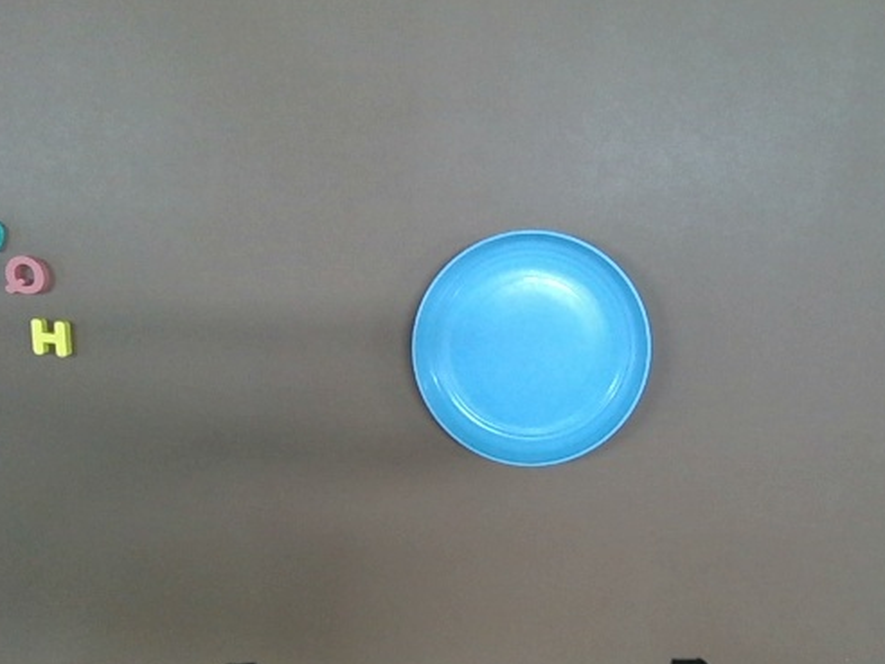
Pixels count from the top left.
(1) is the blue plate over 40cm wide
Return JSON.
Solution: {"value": false}
